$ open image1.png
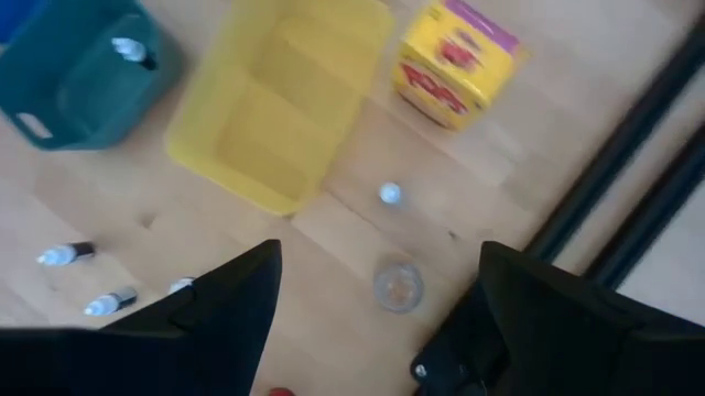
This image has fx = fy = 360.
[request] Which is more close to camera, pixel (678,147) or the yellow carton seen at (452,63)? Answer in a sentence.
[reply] The yellow carton seen at (452,63) is the nearer one.
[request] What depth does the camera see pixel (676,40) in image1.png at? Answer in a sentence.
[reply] That's 12.4 in.
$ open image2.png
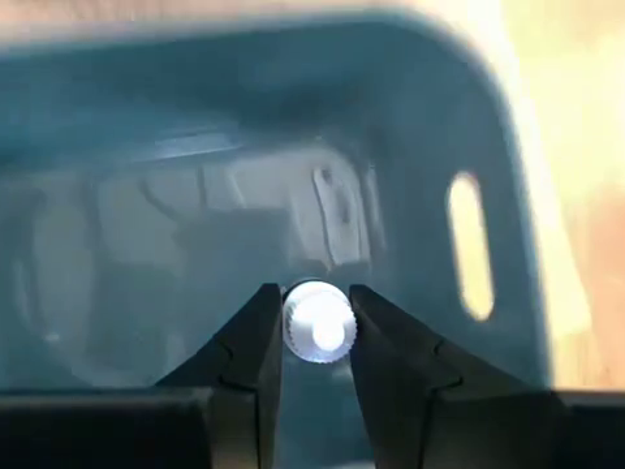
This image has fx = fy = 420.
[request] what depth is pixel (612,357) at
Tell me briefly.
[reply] Depth: 6.3 in.
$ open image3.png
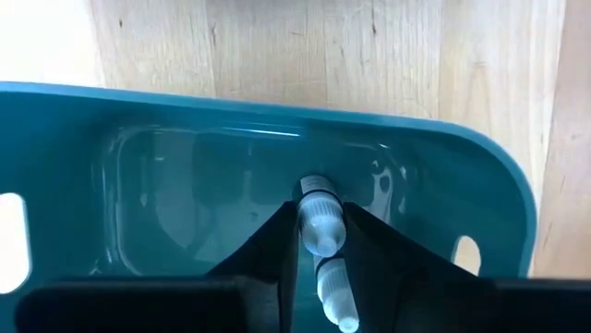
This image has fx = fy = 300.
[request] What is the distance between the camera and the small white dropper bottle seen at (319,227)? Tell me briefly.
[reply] Close to 3.6 in.
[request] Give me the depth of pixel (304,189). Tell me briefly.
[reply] Estimated at 4.6 in.
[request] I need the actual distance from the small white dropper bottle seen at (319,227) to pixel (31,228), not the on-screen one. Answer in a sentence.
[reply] They're about 3.9 in apart.
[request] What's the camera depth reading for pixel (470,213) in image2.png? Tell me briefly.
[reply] Close to 5.9 in.
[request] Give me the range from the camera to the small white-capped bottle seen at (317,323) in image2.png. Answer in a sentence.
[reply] It's roughly 3.6 in from the lens.
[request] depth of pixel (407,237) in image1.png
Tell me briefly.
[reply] Looks like 13.3 in.
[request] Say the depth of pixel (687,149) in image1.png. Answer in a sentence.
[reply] Its depth is about 12.0 in.
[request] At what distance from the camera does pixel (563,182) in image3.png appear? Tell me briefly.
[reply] Estimated at 5.2 in.
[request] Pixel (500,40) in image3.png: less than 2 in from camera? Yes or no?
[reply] no
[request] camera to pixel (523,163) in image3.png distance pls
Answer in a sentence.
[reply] It's roughly 5.1 in from the lens.
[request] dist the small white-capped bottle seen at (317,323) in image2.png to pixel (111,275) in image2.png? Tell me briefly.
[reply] About 3.0 in, straight-line.
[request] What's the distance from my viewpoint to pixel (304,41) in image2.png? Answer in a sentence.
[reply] It's roughly 3.4 in from the lens.
